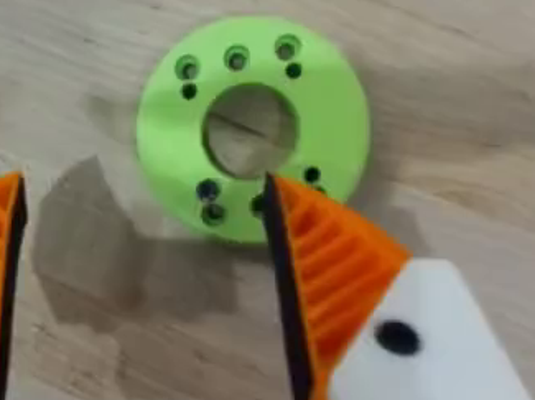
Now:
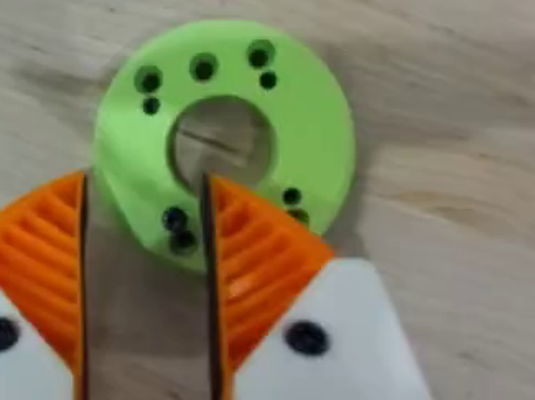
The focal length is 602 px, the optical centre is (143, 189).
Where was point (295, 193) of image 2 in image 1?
[315, 172]
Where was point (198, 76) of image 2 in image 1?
[231, 66]
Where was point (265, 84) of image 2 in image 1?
[291, 75]
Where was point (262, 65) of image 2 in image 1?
[288, 57]
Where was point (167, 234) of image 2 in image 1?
[199, 205]
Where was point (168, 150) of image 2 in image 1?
[203, 131]
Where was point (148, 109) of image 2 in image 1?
[187, 94]
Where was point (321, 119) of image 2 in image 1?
[340, 106]
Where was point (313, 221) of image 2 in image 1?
[330, 196]
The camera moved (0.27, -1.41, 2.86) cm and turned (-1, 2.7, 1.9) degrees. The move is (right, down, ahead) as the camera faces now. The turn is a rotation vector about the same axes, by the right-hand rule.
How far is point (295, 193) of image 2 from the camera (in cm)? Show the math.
Same point in image 1: (315, 172)
Lens distortion: small
Corrected for the turn = (315, 172) rotated by (1, -2.7, -1.9) degrees = (284, 157)
Shift in y = 157 − 193 = -36 px
Pixels from centre = 157 − 189 = -32 px
Depth = (focal length × move down − pixels from centre × move ahead) / shift = (602 × (-1.41) − (-32) × 2.86) / (-36) = (-848.82 − (-91.52)) / (-36) = -757.3 / (-36) = 21.0 cm
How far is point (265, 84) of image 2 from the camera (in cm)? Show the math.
Same point in image 1: (291, 75)
Lens distortion: small
Corrected for the turn = (291, 75) rotated by (1, -2.7, -1.9) degrees = (258, 61)
Shift in y = 61 − 84 = -23 px
Pixels from centre = 61 − 189 = -128 px
Depth = (focal length × move down − pixels from centre × move ahead) / shift = (602 × (-1.41) − (-128) × 2.86) / (-23) = (-848.82 − (-366.08)) / (-23) = -482.74 / (-23) = 21.0 cm
